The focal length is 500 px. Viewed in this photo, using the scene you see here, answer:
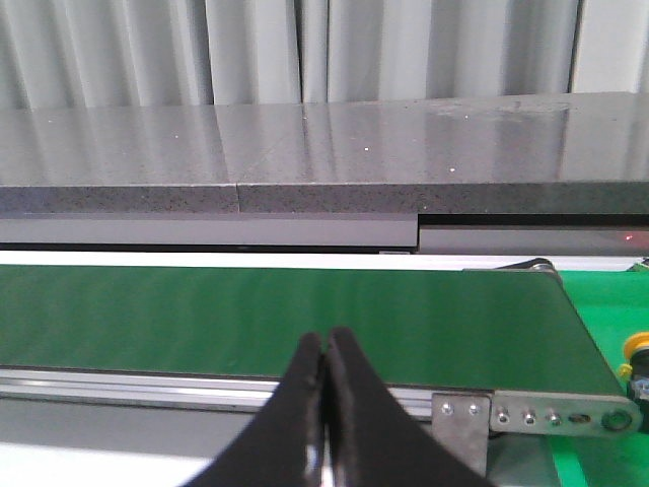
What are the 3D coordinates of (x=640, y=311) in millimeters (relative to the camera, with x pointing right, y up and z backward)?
(303, -76, -478)

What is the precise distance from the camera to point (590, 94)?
1.089 meters

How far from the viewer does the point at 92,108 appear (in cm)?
124.1

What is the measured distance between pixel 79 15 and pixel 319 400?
1.384m

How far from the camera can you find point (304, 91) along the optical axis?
3.998 ft

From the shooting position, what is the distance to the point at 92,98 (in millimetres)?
1295

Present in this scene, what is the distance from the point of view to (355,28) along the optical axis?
1143 mm

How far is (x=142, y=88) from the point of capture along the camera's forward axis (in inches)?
49.64

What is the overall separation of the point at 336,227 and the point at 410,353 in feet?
1.026

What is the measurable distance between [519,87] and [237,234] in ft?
2.770

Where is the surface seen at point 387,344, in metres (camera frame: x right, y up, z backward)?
(0.046, -0.078, -0.345)

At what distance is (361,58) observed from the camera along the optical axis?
118.1 cm

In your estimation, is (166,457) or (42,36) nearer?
(166,457)

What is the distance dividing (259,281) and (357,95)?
0.876 metres

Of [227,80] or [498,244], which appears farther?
[227,80]

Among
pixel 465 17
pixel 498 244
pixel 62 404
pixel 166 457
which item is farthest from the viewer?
pixel 465 17

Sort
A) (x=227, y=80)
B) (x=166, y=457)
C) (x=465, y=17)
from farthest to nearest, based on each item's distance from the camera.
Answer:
(x=227, y=80)
(x=465, y=17)
(x=166, y=457)

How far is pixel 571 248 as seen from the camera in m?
0.602

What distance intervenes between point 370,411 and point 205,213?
578 mm

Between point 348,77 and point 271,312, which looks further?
point 348,77

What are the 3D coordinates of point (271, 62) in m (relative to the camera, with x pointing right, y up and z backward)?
(-0.119, 0.403, -1.193)

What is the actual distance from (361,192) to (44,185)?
407 mm

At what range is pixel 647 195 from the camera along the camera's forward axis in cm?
54.7
